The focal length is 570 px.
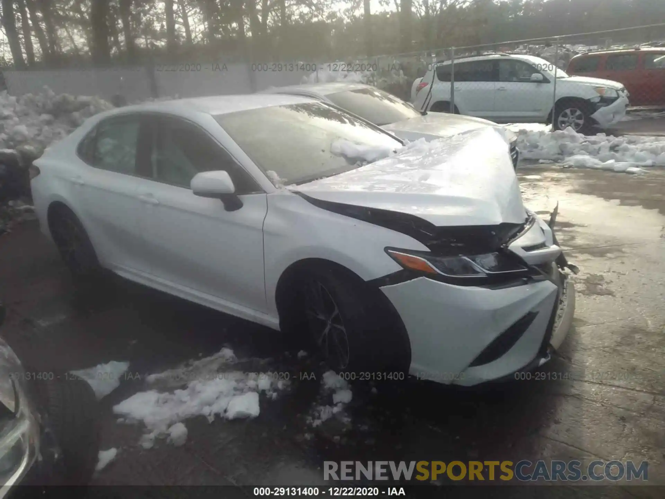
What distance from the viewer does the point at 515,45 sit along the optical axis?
12711 millimetres

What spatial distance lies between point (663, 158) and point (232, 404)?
7669mm

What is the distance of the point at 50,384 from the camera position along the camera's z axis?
239cm

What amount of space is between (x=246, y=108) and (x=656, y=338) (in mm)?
2994

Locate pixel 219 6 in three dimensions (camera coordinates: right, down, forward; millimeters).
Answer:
(-3262, -6996, 16297)

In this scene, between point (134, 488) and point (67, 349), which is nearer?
point (134, 488)

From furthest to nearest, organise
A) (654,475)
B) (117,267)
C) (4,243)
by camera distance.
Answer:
1. (4,243)
2. (117,267)
3. (654,475)

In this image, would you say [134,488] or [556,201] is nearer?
[134,488]

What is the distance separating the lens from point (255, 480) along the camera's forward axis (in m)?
2.56

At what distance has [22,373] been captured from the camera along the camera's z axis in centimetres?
224

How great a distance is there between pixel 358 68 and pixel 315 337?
47.1 ft

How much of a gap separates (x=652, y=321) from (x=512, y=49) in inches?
542

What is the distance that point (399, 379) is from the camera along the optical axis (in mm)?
3055

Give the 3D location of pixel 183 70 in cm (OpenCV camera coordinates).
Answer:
(-420, -504, 1599)

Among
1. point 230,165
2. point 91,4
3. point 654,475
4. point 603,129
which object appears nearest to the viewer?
point 654,475

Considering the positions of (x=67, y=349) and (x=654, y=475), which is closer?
(x=654, y=475)

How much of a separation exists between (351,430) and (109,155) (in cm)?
282

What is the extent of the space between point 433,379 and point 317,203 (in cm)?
106

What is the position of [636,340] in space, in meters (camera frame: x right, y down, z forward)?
(1.82, 0.54, 3.40)

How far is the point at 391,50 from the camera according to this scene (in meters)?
21.1

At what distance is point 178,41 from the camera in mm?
15688

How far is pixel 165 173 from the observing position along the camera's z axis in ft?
12.3

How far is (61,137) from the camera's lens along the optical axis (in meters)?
9.38
